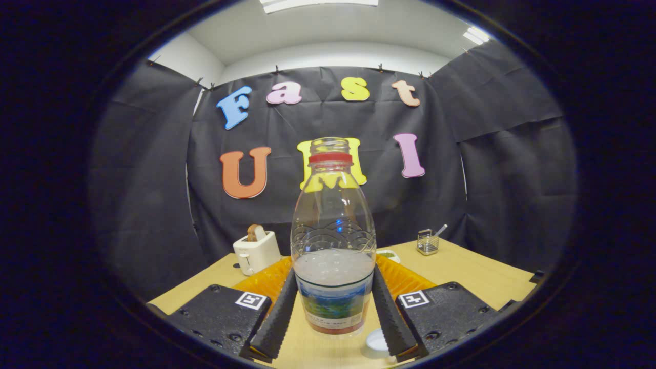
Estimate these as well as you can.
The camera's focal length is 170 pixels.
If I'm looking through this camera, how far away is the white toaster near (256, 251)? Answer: ~513 mm
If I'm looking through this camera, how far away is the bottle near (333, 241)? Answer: ~92 mm
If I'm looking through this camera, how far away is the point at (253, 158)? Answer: ~829 mm
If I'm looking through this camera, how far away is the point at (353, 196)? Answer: ~103 mm
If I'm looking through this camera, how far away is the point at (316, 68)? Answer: ~880 mm
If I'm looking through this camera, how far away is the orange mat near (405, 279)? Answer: ~89 mm
